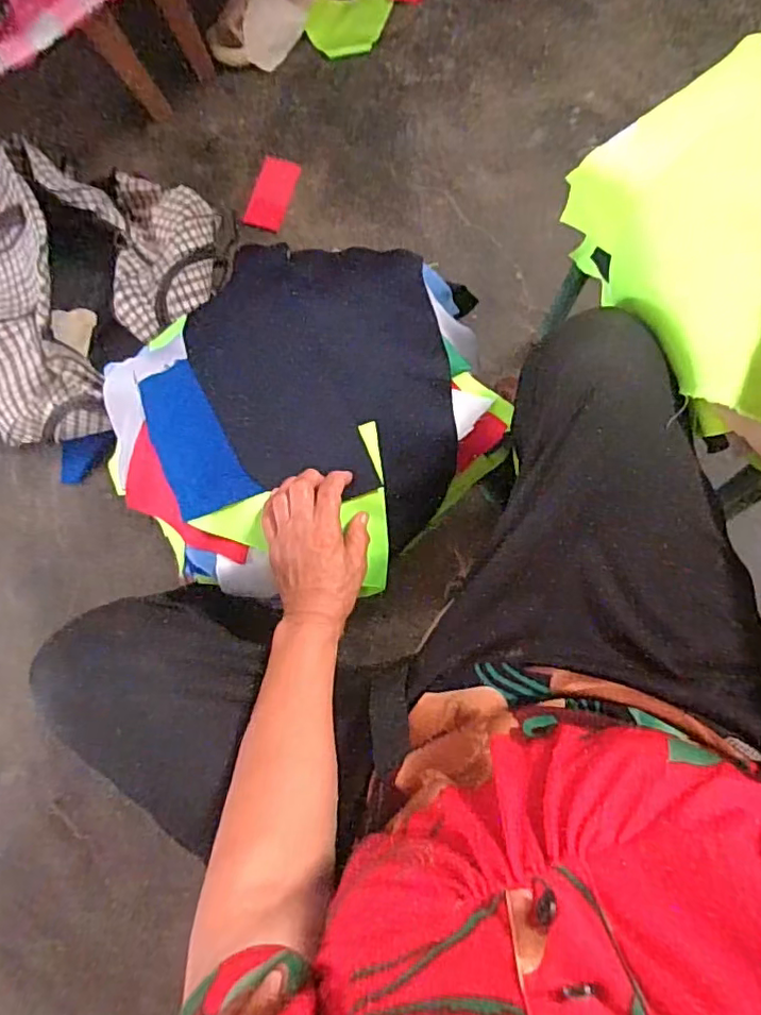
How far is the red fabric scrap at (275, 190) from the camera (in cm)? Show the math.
Edges: (284, 159), (259, 229)
True size ≈ 12.4 cm
Size in the image = √((284 - 259)² + (229 - 159)²) = 74 px
Focal length ≈ 610 px
Distance from the camera = focal length × true size / size in the image = 610 × 12.4 / 74 = 102.2 cm
